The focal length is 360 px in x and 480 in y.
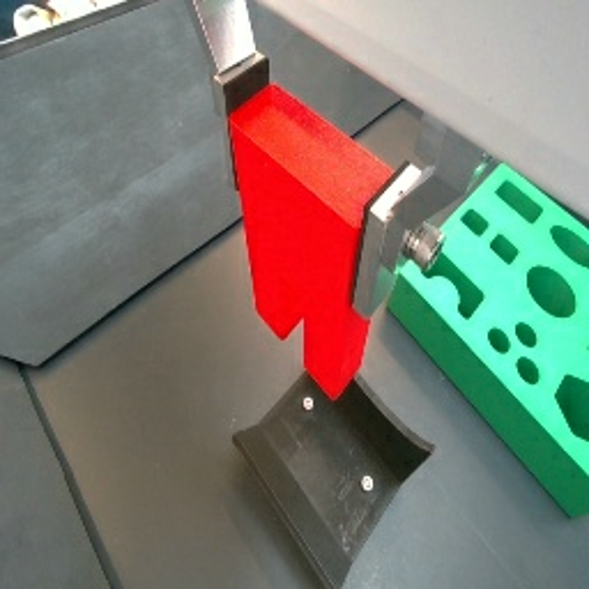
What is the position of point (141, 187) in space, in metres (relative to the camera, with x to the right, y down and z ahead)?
(-0.160, -0.088, 0.392)

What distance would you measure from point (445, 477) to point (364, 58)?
0.33m

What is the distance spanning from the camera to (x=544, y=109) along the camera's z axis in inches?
2.37

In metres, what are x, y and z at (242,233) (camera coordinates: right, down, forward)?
(-0.056, -0.057, 0.448)

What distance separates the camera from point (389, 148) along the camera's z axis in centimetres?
54.5

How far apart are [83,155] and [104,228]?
5.9 centimetres

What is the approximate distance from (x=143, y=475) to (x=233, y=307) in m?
0.15

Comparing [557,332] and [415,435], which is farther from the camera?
[557,332]

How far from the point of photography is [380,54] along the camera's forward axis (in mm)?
78

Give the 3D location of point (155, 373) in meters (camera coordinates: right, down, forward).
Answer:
(-0.133, 0.060, 0.358)

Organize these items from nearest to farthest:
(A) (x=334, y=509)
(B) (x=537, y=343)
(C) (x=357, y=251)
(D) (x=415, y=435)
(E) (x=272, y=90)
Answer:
(C) (x=357, y=251) → (E) (x=272, y=90) → (D) (x=415, y=435) → (A) (x=334, y=509) → (B) (x=537, y=343)

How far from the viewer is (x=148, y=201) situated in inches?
15.54

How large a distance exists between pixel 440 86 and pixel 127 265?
373mm

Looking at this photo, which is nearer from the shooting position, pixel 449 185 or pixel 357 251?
pixel 449 185

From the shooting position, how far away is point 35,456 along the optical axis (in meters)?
0.30

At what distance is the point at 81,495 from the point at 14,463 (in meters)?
0.05

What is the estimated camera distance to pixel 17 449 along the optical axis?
292 mm

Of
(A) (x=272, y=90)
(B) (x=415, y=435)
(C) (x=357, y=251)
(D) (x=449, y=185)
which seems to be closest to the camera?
(D) (x=449, y=185)

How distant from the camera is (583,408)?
349 mm

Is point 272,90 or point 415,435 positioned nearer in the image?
point 272,90

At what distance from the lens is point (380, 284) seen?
0.12 metres

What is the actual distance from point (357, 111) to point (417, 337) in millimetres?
292

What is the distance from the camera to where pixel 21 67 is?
0.34 metres
